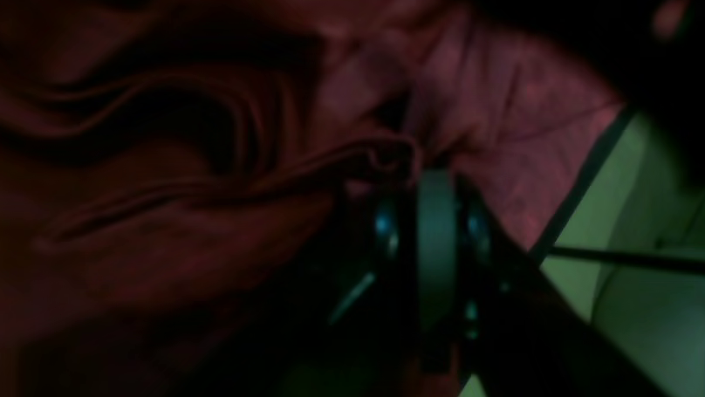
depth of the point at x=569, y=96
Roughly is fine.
Its depth is about 0.22 meters.

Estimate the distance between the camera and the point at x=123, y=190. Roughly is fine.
0.14 meters.

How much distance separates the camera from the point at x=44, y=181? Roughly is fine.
0.13 meters from the camera.

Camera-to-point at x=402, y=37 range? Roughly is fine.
Close to 0.18 meters.

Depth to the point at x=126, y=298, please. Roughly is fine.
0.14 meters from the camera.

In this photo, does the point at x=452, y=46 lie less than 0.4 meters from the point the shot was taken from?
Yes.

